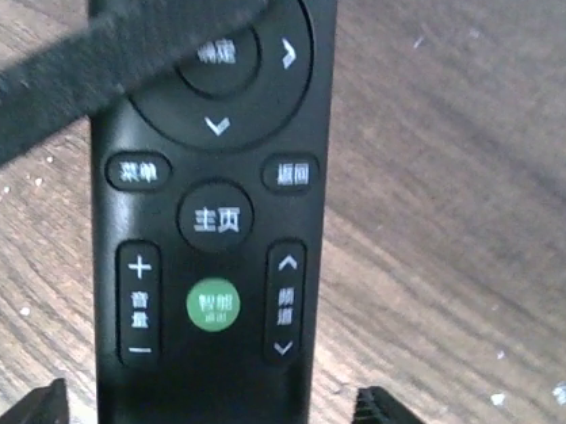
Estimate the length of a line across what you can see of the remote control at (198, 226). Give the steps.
True span ≈ 3.8 cm
Edges: (94, 220), (321, 235)
Apparent span = √((321 − 94)² + (235 − 220)²) = 227 px
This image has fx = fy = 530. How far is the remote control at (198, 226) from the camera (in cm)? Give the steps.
Distance = focal length × true span ÷ apparent span = 530 × 3.8 ÷ 227 = 8.9 cm
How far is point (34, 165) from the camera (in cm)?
25.6
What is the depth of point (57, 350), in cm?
23.8
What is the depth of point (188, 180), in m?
0.081
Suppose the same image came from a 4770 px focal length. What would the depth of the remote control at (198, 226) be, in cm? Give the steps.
Distance = focal length × true span ÷ apparent span = 4770 × 3.8 ÷ 227 = 79.9 cm
